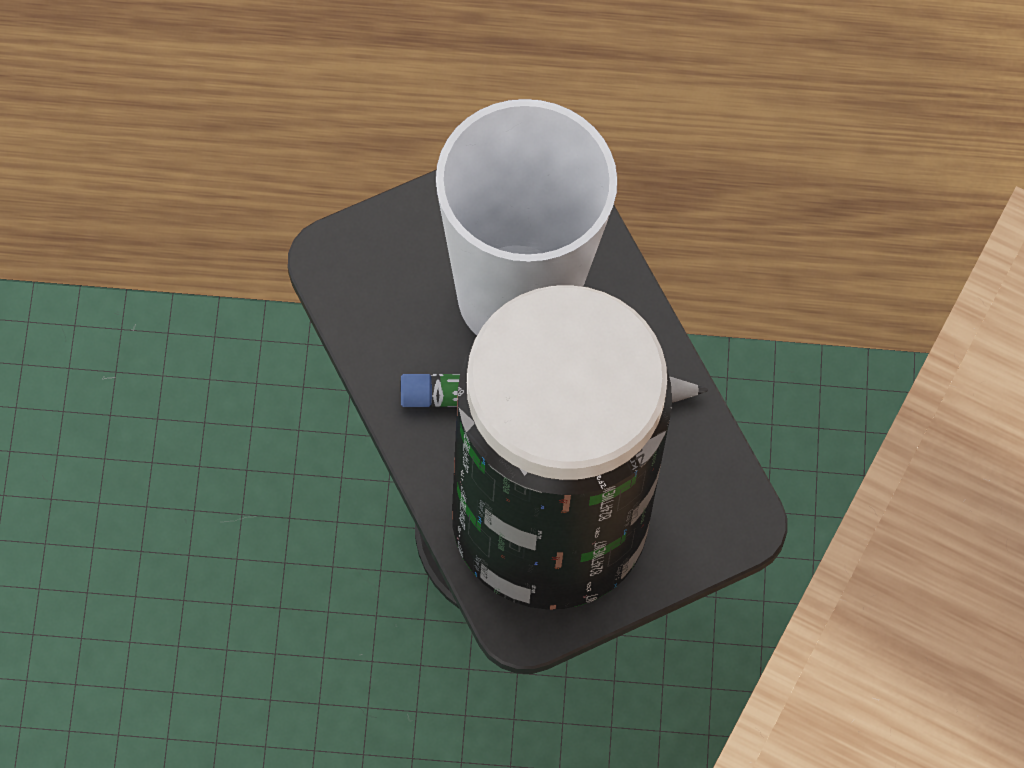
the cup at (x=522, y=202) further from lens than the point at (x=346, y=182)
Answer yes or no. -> no
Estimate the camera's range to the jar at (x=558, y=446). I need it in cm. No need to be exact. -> 126
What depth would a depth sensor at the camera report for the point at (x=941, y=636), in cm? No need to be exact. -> 109
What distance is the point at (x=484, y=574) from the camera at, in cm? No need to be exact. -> 139
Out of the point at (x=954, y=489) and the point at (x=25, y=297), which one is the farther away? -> point at (x=25, y=297)
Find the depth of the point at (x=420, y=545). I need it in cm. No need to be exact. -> 158
